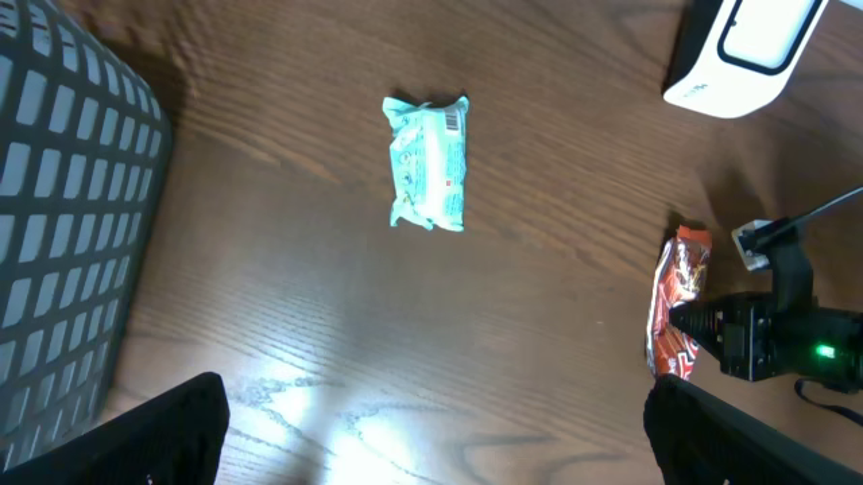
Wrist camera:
**Question:** Dragging the mouse pointer from the white barcode scanner to the teal snack packet near <429, 128> in this image, which way would it move, right or left?
**Answer:** left

**Question:** Which direction, right or left as seen in the image, should the white barcode scanner be nudged to get it closer to the teal snack packet near <429, 128>?
**Answer:** left

